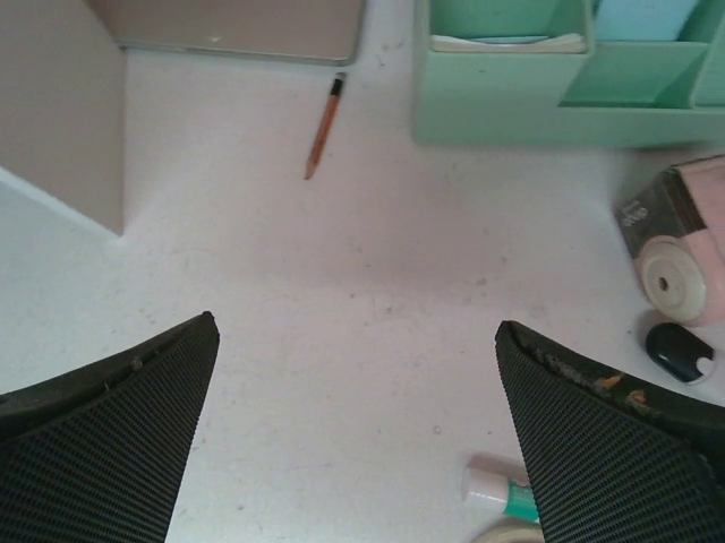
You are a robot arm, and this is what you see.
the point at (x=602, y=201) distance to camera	299 mm
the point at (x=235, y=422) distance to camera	275 mm
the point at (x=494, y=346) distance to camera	280 mm
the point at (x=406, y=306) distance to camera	288 mm
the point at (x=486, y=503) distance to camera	246 mm
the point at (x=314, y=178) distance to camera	310 mm
